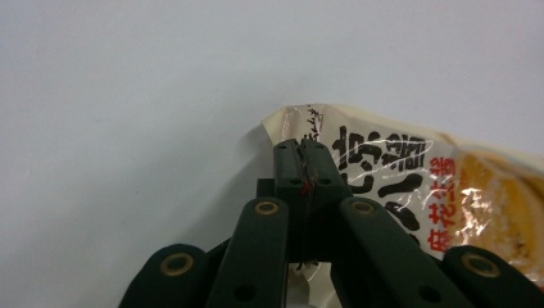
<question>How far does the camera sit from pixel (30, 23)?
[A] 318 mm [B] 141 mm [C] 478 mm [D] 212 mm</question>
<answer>B</answer>
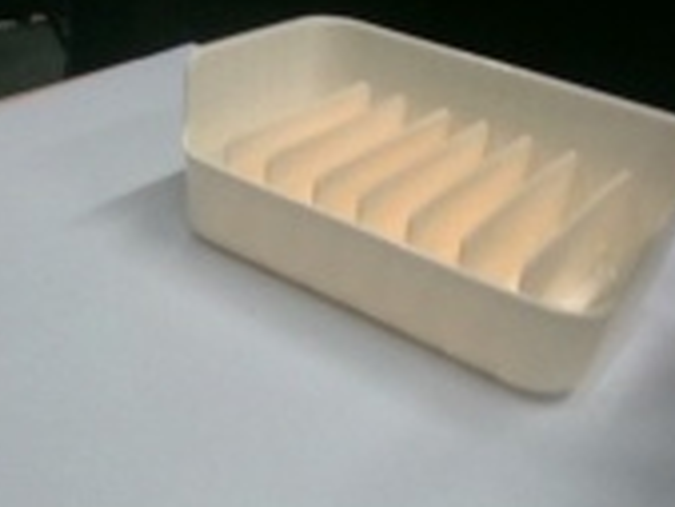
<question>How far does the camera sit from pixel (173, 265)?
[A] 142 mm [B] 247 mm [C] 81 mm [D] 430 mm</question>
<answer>D</answer>
